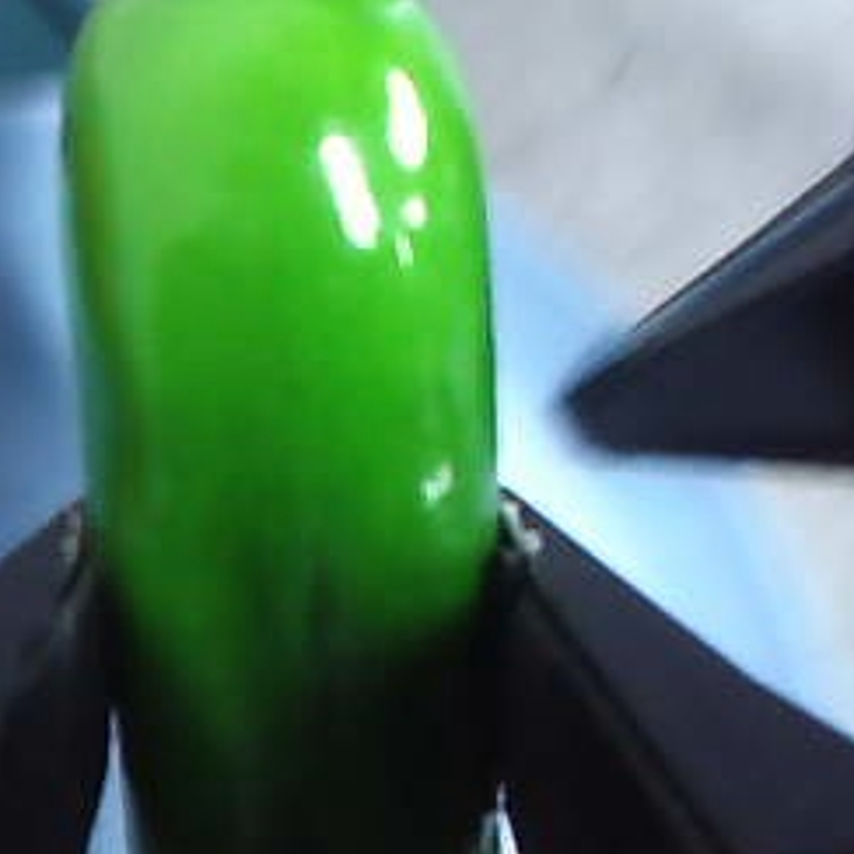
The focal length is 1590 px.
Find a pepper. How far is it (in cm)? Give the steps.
Location: (281, 435)
Edge pixels: (81, 382), (493, 356)
Size in the image = √((493 - 81)² + (382 - 356)²) = 413 px
True size ≈ 2.9 cm
Distance from the camera = focal length · true size / size in the image = 1590 · 2.9 / 413 = 11.2 cm
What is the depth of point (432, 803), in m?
0.113
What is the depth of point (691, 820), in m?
0.082
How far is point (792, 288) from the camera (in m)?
0.214
